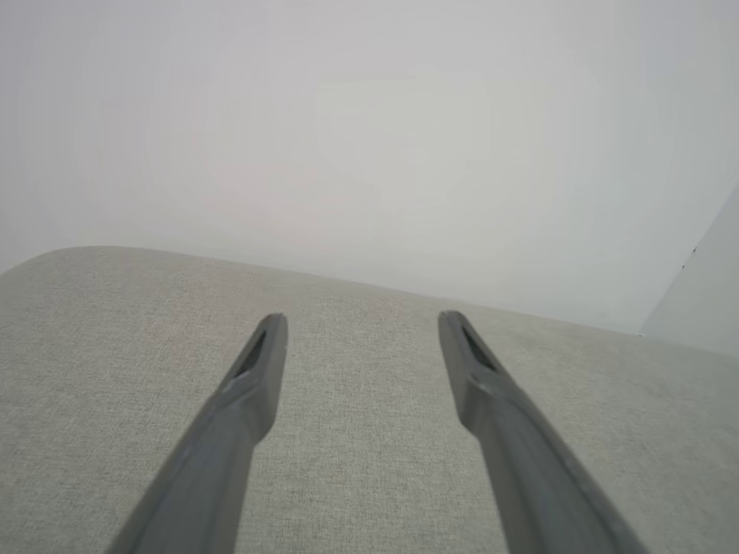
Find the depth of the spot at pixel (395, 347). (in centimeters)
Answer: 36.0 centimeters
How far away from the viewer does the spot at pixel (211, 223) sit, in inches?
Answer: 23.0 inches
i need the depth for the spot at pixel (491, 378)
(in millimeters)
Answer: 76 millimeters
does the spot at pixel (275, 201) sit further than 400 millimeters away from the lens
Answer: Yep
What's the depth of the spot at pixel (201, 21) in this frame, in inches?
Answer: 17.7 inches
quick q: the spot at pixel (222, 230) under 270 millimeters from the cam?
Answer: Nope
